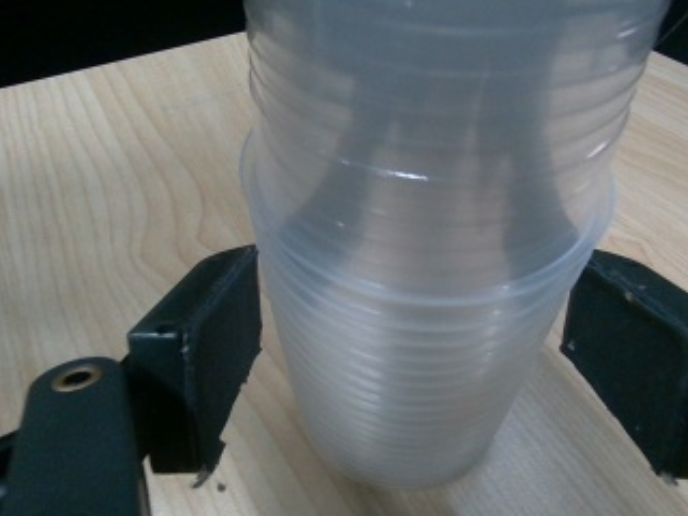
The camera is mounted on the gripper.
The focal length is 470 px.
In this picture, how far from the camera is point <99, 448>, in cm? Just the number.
5.4
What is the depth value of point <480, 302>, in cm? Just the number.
7.5
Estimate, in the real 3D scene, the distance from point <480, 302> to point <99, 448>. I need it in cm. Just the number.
5.6
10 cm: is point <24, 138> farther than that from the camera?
Yes
